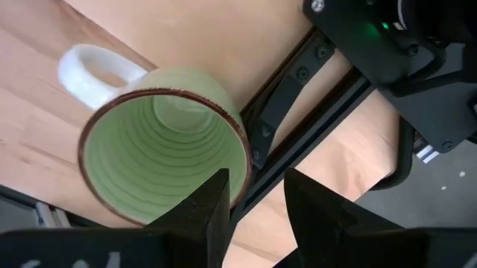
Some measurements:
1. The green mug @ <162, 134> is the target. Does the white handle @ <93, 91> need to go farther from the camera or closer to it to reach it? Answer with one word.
farther
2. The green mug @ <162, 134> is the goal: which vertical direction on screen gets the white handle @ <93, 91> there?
down
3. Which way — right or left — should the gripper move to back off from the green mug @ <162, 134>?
right
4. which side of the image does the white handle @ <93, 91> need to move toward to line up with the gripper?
right
